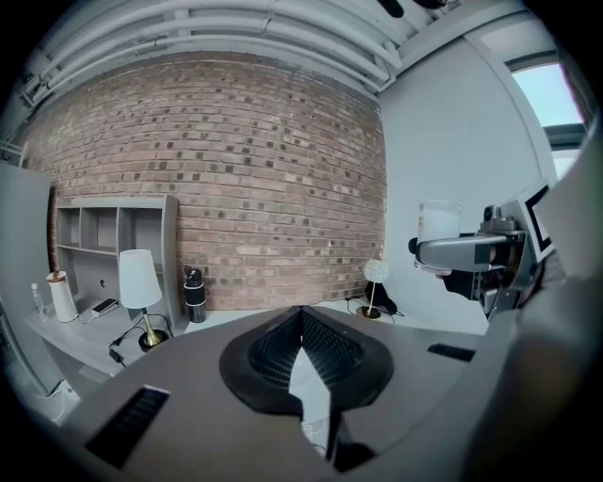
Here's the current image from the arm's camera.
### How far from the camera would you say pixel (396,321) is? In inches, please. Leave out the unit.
26.4

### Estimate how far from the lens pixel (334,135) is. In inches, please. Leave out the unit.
33.0

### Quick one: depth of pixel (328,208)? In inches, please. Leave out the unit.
33.5

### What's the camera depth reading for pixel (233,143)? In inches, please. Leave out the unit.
24.5

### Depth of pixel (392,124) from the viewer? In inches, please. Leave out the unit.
36.8

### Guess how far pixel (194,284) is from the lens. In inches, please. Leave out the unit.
20.3

